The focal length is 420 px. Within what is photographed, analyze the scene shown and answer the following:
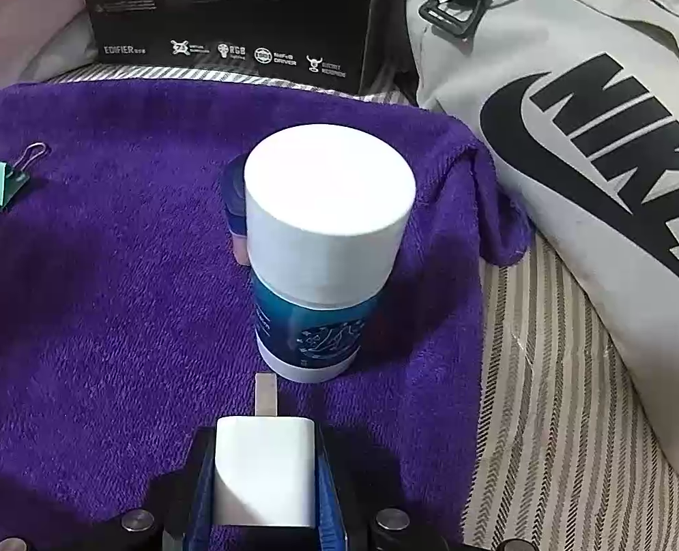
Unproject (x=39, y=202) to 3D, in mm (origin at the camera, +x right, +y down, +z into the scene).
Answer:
(-146, -42, 169)

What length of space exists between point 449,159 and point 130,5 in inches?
9.54

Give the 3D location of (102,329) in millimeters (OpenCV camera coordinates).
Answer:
(-86, 18, 134)

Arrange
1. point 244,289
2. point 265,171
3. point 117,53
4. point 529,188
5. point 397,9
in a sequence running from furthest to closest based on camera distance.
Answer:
point 117,53, point 397,9, point 529,188, point 244,289, point 265,171

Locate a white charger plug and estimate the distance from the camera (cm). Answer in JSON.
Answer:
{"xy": [265, 463], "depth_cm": 9.2}

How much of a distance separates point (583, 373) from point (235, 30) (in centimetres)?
27.2

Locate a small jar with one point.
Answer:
(235, 197)

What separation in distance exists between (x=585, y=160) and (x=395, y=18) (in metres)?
0.157

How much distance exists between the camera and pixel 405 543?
6.5cm

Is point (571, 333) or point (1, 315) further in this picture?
point (571, 333)

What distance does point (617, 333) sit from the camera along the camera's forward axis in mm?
155

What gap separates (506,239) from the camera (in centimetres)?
18.4

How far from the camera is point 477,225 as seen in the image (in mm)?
145

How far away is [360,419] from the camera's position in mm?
129

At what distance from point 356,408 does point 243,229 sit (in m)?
0.069

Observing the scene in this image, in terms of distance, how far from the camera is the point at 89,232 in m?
0.160

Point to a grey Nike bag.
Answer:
[633,177]

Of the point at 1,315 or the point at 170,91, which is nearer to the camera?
the point at 1,315

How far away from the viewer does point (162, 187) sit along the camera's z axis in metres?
0.179

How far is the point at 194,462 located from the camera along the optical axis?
0.284 feet

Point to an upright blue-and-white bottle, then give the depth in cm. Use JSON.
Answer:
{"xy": [323, 251], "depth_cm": 7.9}

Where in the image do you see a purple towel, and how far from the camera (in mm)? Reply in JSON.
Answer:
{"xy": [67, 361], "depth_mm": 124}
